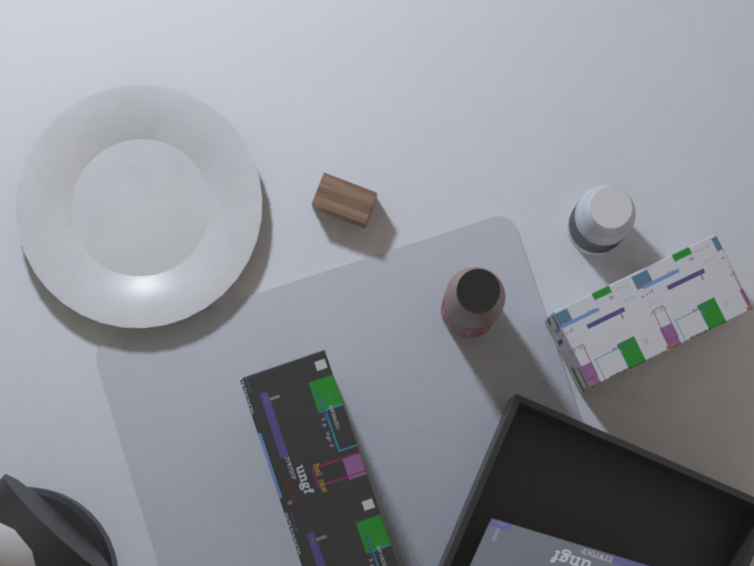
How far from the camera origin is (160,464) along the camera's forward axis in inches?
56.14

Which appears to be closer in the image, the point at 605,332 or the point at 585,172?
the point at 605,332

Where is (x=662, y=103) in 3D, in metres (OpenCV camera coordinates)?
(0.220, -0.139, 1.460)

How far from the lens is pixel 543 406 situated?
1.356 meters

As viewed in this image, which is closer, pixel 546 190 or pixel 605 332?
pixel 605 332

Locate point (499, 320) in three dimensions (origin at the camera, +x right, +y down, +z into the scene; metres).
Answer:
(0.093, 0.028, 1.439)

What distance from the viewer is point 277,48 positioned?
1465 millimetres

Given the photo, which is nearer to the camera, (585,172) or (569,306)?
(569,306)

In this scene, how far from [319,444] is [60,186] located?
35.9cm

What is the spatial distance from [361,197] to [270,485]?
228 millimetres

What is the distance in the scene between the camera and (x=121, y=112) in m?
1.445

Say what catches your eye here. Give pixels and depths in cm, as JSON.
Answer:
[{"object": "block", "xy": [344, 200], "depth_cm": 142.5}, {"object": "box", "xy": [647, 313], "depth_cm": 136.2}]

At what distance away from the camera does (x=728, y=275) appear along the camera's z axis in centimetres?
136.5

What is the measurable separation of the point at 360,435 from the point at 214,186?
22.0 centimetres

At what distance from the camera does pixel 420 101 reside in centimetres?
146.0

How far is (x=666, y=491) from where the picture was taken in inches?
55.94

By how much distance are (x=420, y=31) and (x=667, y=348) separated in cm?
31.8

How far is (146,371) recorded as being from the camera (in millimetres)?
1434
